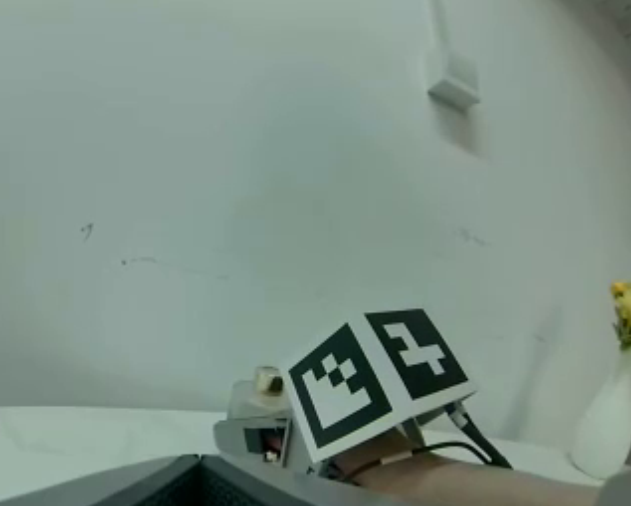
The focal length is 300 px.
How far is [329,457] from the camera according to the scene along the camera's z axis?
152mm

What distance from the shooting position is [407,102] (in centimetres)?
50.5

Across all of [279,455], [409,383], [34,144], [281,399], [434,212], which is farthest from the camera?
[434,212]

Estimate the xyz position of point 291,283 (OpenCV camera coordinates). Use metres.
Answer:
(-0.031, 0.041, 0.408)

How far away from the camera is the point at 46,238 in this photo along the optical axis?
0.952 ft

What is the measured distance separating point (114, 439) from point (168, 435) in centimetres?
6.1

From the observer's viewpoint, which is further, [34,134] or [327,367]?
[34,134]

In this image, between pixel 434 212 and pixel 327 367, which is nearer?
pixel 327 367

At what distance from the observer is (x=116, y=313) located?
1.046ft

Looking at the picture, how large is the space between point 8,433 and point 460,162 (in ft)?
2.41

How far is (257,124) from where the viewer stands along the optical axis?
0.41 m

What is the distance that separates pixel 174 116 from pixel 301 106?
0.586 ft

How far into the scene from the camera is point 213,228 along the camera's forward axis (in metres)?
0.38

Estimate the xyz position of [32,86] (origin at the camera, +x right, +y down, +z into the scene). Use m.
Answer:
(-0.374, -0.274, 0.292)

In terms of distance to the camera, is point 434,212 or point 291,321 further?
point 434,212

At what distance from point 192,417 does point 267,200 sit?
11.83 inches

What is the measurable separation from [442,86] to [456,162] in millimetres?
125

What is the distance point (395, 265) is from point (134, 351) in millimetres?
392

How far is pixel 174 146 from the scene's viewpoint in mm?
364

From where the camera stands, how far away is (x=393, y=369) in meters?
0.15

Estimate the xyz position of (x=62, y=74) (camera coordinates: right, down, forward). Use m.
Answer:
(-0.330, -0.284, 0.311)

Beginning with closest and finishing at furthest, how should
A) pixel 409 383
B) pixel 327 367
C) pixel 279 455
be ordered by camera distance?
1. pixel 409 383
2. pixel 327 367
3. pixel 279 455

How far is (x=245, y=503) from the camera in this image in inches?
2.55
